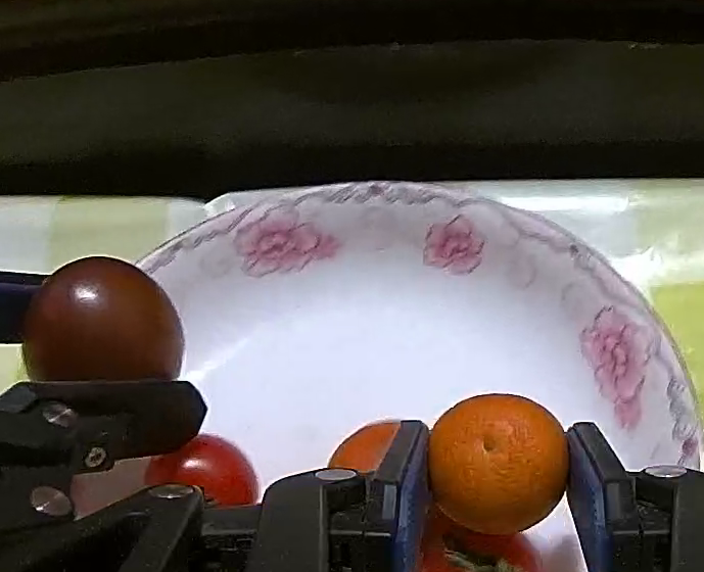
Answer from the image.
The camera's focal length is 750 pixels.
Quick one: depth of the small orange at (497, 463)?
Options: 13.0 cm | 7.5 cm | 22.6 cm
13.0 cm
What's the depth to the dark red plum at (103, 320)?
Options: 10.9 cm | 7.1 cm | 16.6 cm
16.6 cm
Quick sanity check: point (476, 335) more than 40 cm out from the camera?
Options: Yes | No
No
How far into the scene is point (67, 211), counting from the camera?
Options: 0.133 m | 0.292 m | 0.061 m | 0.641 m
0.292 m
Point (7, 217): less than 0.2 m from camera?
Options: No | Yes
No
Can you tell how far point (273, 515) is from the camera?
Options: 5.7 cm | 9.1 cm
9.1 cm
